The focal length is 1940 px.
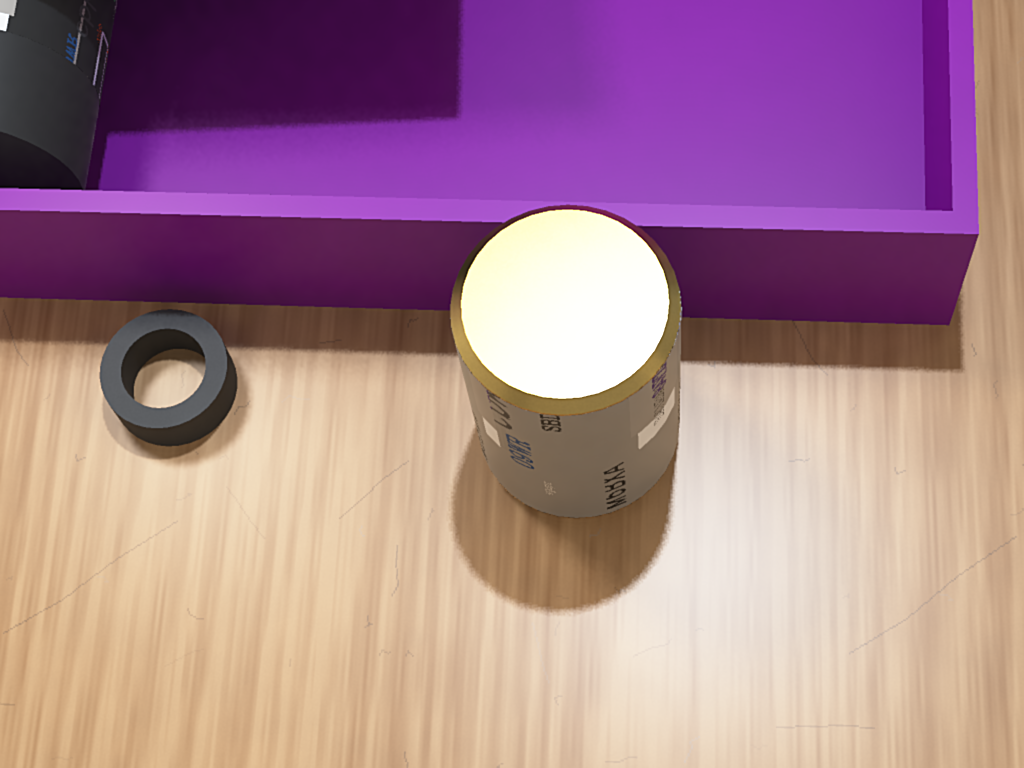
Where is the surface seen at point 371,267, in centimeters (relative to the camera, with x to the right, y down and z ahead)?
(-5.1, -4.3, 71.0)

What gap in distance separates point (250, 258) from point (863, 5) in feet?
0.876

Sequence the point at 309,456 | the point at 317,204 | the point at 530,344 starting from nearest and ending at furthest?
the point at 530,344 → the point at 317,204 → the point at 309,456

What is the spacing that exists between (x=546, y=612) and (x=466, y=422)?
7.9cm

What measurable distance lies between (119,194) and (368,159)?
0.117 metres

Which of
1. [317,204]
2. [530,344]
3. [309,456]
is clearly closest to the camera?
[530,344]

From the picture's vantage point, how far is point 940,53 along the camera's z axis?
2.320 ft

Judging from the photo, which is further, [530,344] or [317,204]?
[317,204]

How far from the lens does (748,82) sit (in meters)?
0.766

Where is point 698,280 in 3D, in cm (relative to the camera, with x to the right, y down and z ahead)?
(6.8, -3.7, 70.2)

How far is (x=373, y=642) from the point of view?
69.3 centimetres

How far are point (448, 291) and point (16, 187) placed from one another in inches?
6.59

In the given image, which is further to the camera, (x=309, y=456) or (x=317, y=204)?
(x=309, y=456)

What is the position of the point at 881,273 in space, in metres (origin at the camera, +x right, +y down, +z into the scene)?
(0.131, -0.039, 0.687)

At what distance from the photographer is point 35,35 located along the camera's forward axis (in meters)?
0.708

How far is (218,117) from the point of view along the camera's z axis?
77.8cm

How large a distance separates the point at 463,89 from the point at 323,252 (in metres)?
0.113

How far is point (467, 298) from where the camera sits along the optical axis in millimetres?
620

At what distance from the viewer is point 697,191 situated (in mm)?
749

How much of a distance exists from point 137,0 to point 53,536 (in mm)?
232

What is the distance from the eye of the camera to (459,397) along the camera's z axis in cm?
72.7

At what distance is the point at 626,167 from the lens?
29.74 inches
